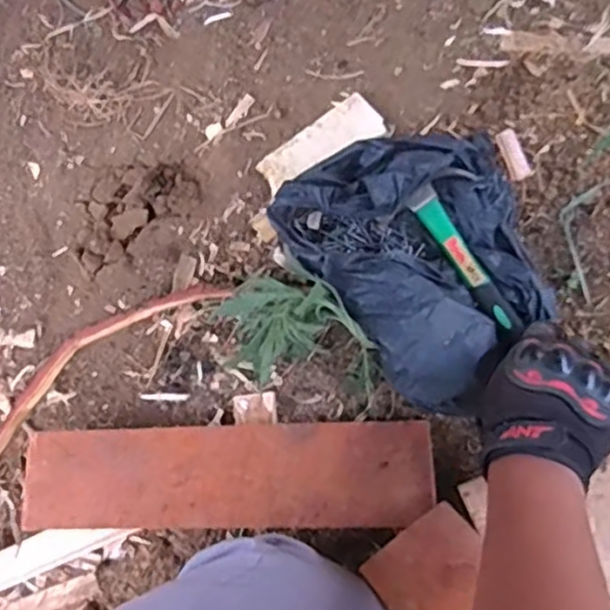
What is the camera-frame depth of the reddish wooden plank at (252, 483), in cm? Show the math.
Edges: (22, 486), (435, 475)
Actual size across the view ≈ 38.7 cm
Apparent size = √((435 - 22)² + (486 - 475)²) = 413 px
Focal length ≈ 690 px
Depth = focal length × actual size / apparent size = 690 × 38.7 / 413 = 64.7 cm
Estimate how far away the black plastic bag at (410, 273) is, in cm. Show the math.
Edges: (287, 180), (472, 413)
Actual size across the view ≈ 27.4 cm
Apparent size = √((472 - 287)² + (413 - 180)²) = 298 px
Depth = focal length × actual size / apparent size = 690 × 27.4 / 298 = 63.4 cm
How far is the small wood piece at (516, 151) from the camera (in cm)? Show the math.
Edges: (503, 130), (523, 180)
Actual size across the view ≈ 5.2 cm
Apparent size = √((523 - 503)² + (180 - 130)²) = 54 px
Depth = focal length × actual size / apparent size = 690 × 5.2 / 54 = 66.4 cm
